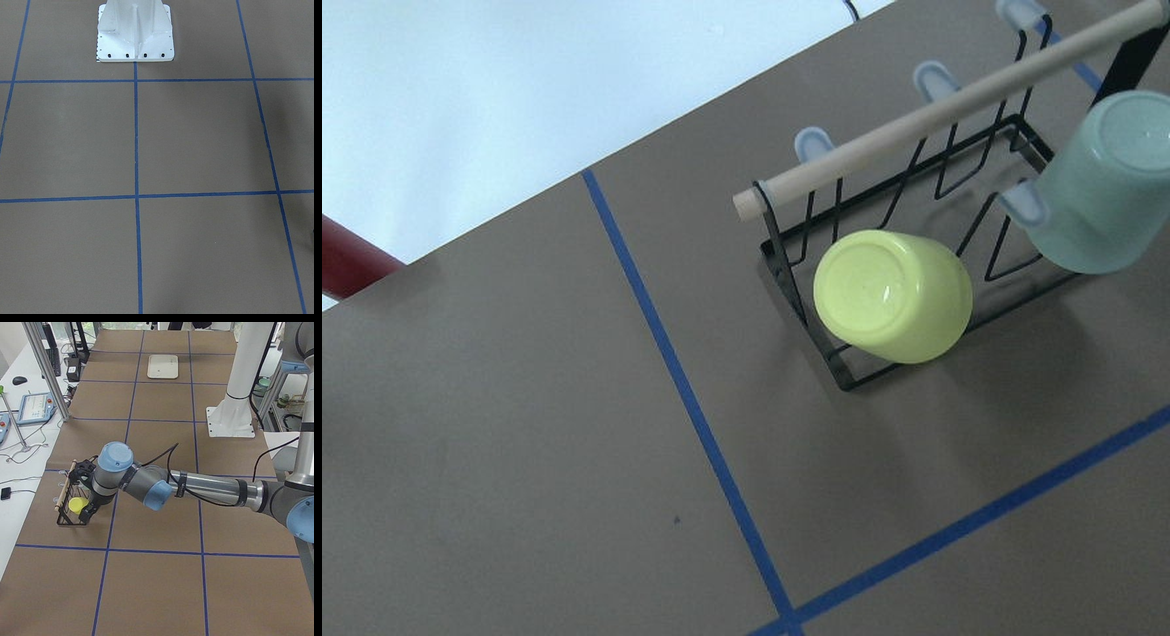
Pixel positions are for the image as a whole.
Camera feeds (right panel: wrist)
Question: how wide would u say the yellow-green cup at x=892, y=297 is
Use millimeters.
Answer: Approximately 66 millimeters

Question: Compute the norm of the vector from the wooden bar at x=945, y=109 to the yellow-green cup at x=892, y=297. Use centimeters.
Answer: Approximately 9.8 centimeters

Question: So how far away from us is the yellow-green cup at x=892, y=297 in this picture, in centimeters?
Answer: Approximately 30.1 centimeters

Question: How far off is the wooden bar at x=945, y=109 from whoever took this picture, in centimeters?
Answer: Approximately 30.6 centimeters

